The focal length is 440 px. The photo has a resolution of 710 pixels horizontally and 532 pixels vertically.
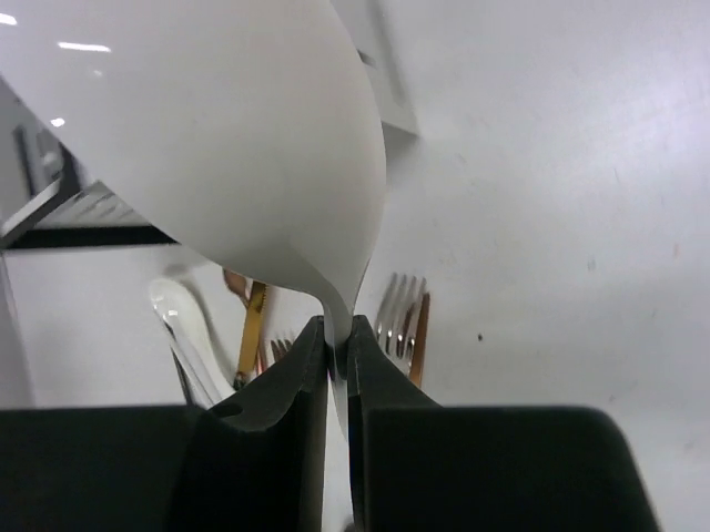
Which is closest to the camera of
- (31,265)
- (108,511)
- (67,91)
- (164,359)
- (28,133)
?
(108,511)

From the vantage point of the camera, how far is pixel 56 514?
0.03 m

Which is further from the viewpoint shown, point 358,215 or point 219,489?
point 358,215

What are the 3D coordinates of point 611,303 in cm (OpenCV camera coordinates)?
(12.2, 1.6, 20.8)

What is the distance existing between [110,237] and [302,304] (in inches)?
5.32

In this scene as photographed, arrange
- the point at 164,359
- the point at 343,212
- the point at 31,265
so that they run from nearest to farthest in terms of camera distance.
the point at 343,212 < the point at 164,359 < the point at 31,265

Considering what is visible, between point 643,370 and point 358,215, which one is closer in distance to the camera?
point 358,215

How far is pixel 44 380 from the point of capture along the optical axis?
1.657 ft

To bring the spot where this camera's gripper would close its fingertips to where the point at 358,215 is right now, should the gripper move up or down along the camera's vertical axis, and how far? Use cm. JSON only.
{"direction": "up", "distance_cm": 3.2}

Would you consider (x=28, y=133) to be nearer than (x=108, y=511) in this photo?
No

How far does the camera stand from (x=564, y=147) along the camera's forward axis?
0.21m

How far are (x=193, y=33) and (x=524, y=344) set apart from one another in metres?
0.21

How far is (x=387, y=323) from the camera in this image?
268 millimetres

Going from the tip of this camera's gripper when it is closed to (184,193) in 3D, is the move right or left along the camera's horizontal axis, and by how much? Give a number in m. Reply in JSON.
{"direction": "left", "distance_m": 0.029}

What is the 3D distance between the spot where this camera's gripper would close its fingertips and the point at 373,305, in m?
0.12

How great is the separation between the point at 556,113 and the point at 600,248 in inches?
2.77

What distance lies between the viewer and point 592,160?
20.9 cm

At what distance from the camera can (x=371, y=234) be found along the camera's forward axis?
0.381ft

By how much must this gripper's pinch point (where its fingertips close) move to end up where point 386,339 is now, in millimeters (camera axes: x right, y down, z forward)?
(23, 24, 120)

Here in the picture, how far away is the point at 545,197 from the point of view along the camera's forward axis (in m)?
0.22

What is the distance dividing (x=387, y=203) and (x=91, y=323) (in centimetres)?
35.6

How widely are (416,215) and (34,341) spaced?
0.50 m

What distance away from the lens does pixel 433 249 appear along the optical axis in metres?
0.25

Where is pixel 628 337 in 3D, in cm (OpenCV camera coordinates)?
(12.8, 3.2, 20.5)

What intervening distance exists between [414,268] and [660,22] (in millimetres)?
163

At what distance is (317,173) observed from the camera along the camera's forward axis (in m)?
0.10

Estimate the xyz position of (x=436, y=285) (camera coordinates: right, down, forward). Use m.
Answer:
(0.046, 0.009, 0.252)
